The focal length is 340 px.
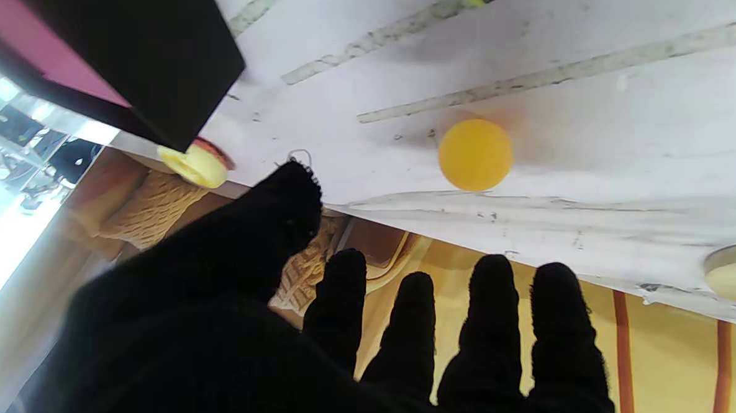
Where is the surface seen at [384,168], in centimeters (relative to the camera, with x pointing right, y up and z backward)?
(1.5, 3.3, -29.2)

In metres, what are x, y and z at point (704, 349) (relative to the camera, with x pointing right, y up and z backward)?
(0.349, -0.149, -0.338)

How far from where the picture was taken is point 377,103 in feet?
0.704

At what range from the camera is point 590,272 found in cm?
31.4

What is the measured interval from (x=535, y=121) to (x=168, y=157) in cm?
41.0

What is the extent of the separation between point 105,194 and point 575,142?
99.2 cm

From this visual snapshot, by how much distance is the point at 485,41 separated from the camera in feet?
0.478

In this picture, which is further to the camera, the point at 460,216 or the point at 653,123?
the point at 460,216

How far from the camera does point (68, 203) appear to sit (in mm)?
811

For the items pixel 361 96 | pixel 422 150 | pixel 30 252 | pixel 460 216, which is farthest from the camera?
pixel 30 252

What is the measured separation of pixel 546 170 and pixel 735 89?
93mm

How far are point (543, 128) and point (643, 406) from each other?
34.5cm

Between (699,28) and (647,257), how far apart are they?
0.652ft

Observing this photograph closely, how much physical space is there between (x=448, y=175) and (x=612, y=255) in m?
0.181

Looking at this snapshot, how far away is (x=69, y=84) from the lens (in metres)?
0.229

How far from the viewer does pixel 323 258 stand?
1.786 feet

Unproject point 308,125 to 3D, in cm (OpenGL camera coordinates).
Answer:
(-4.8, 6.6, -27.6)

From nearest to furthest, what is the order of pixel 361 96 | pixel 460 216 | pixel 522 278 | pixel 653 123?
pixel 653 123 < pixel 361 96 < pixel 460 216 < pixel 522 278

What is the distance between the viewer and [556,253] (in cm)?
30.7

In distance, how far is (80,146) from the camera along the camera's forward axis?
3.158 m

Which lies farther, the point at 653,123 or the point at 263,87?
the point at 263,87

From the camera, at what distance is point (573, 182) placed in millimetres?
208

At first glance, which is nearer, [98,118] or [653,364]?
[98,118]
